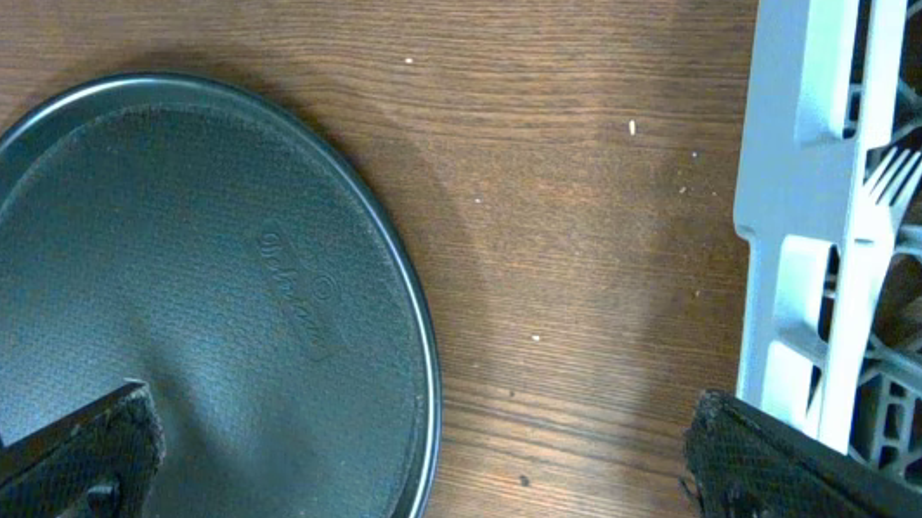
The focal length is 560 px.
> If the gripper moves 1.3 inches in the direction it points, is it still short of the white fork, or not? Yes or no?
Yes
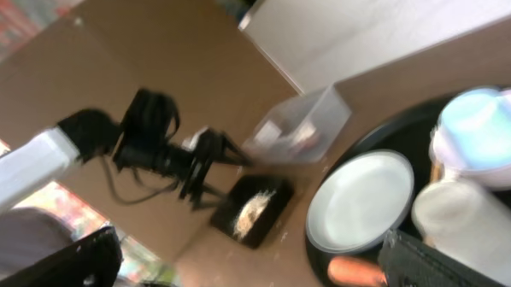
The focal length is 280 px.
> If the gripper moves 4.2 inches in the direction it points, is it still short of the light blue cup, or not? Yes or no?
Yes
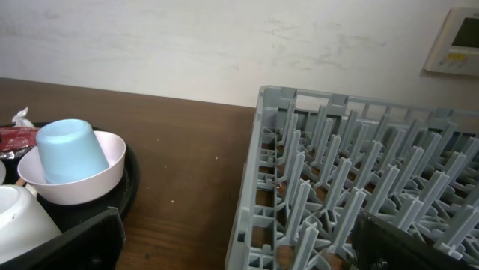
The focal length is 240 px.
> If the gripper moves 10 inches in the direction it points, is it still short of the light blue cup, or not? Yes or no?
No
